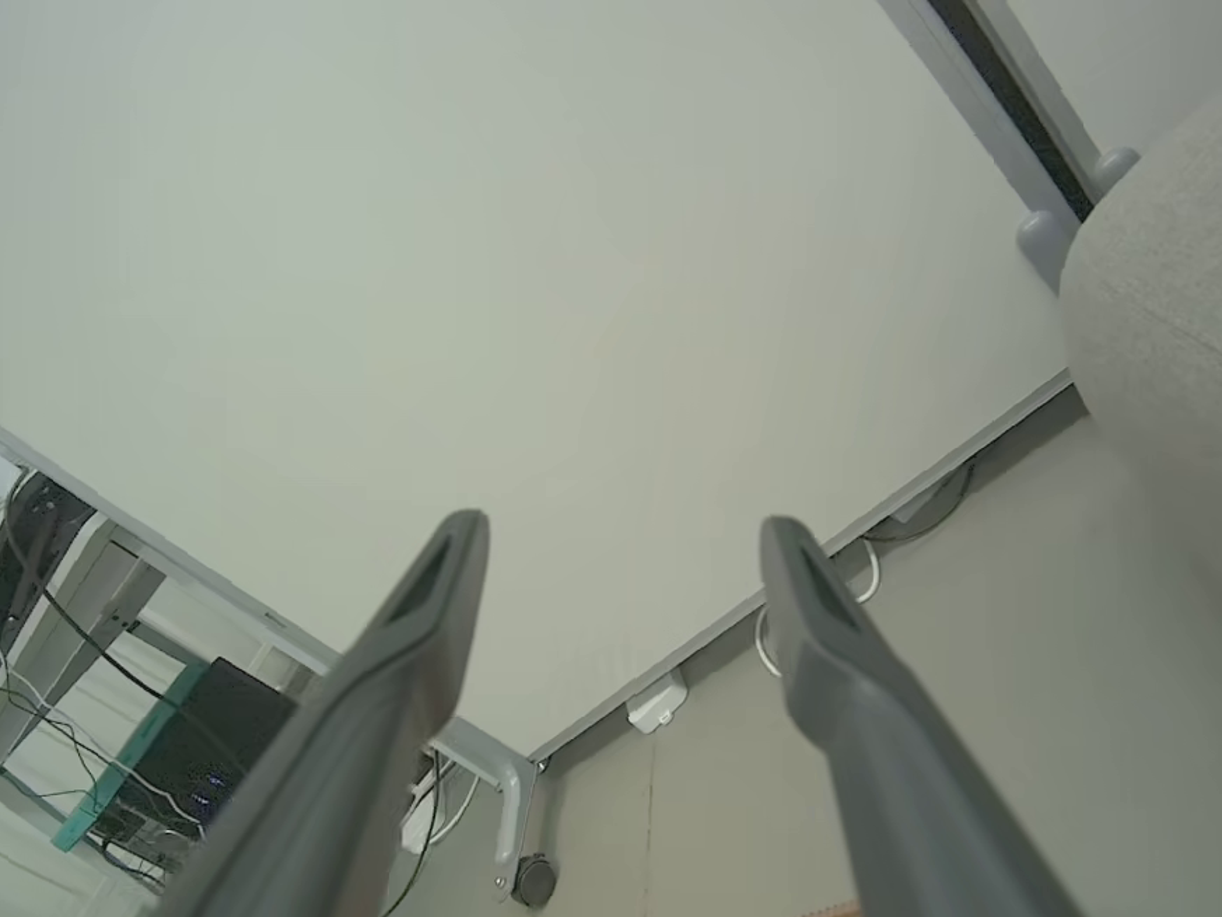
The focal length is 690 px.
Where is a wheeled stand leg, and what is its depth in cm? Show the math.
Pixel: (527, 872)
Edges: (475, 726), (548, 900)
Apparent size = √((548 - 475)² + (900 - 726)²) = 189 px
Physical size ≈ 25.8 cm
Depth = focal length × physical size / apparent size = 690 × 25.8 / 189 = 94.2 cm
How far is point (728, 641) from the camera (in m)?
0.994
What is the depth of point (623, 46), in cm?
57.5
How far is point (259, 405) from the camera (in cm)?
76.0
